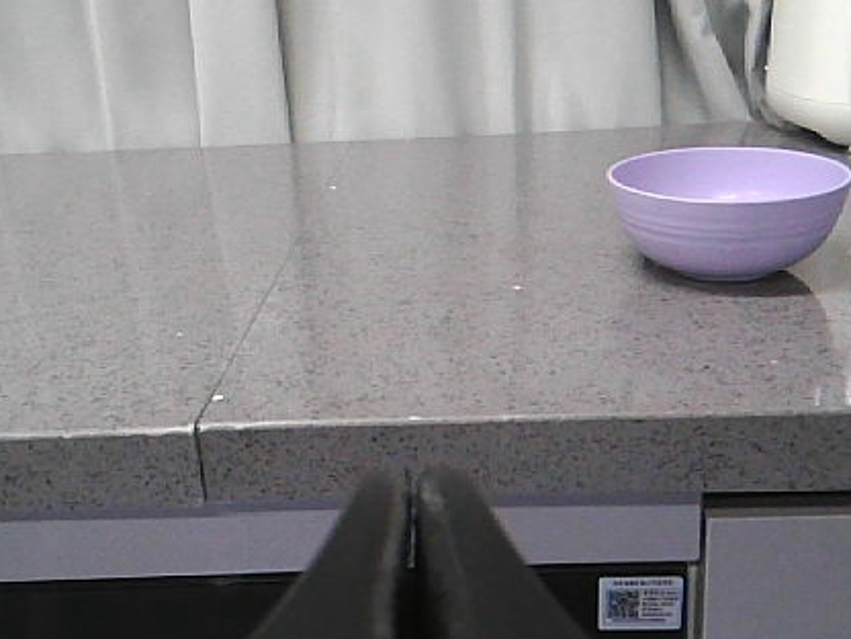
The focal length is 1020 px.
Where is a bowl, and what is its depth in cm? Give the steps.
Location: (714, 211)
Endpoints: (620, 214), (839, 214)
Apparent size = 839 - 620 = 219 px
Physical size ≈ 11.5 cm
Depth = focal length * physical size / apparent size = 1020 * 11.5 / 219 = 53.6 cm
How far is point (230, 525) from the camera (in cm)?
48.4
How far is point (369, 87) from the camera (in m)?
1.057
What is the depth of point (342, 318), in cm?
57.4
